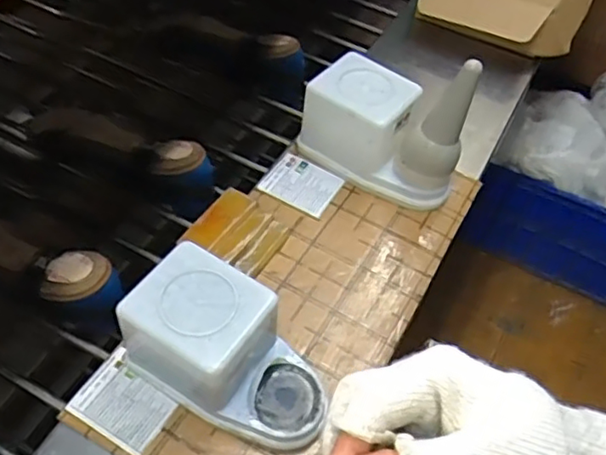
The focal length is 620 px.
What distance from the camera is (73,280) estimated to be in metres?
0.621

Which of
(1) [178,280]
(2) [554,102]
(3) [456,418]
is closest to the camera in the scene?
(3) [456,418]

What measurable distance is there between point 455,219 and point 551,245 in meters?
0.979

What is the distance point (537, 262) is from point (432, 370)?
1.511 m

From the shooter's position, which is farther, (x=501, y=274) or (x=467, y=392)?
(x=501, y=274)

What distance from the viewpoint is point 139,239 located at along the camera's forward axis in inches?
43.72

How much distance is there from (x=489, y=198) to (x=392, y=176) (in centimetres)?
91.2

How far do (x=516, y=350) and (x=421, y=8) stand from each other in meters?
0.998

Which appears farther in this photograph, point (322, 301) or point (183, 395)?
point (322, 301)

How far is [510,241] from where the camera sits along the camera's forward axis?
5.429 ft

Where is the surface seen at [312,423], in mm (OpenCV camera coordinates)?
(8, 175, 550)

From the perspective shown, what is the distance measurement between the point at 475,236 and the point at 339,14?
2.610ft

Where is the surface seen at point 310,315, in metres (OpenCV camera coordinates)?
(0.008, 0.093, 0.651)

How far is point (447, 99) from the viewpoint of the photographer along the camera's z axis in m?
0.666

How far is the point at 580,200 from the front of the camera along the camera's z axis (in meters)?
1.496

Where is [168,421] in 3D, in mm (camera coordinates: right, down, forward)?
(-123, 178, 569)

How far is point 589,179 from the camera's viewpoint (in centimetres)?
147.7

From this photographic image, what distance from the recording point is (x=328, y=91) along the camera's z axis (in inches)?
28.21

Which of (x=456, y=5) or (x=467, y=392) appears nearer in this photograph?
(x=467, y=392)

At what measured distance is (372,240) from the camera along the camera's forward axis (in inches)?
28.38

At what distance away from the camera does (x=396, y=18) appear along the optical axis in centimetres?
109.6

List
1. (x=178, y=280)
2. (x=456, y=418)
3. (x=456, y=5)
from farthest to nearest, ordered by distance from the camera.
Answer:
(x=456, y=5) > (x=178, y=280) > (x=456, y=418)

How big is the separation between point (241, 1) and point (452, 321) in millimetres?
913
